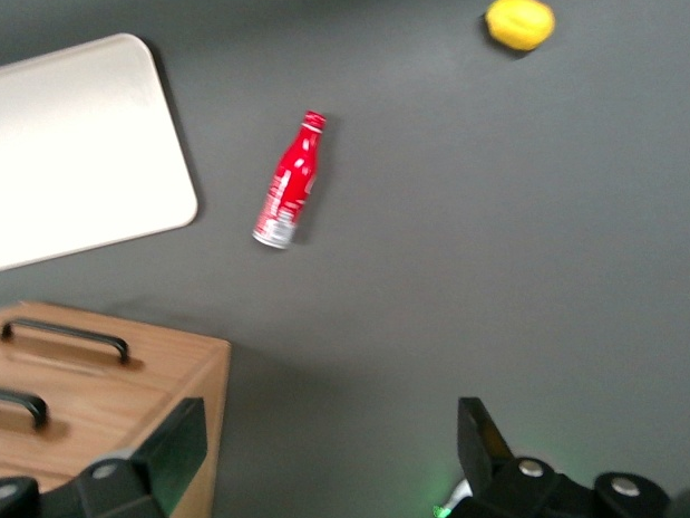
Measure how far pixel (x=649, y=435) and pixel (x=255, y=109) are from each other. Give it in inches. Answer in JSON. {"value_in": 30}
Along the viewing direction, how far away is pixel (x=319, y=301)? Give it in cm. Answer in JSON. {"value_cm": 65}
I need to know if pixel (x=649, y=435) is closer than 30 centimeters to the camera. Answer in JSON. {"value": false}
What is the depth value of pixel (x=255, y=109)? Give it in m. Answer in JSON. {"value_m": 0.59}
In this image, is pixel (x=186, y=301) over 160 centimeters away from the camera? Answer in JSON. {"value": false}
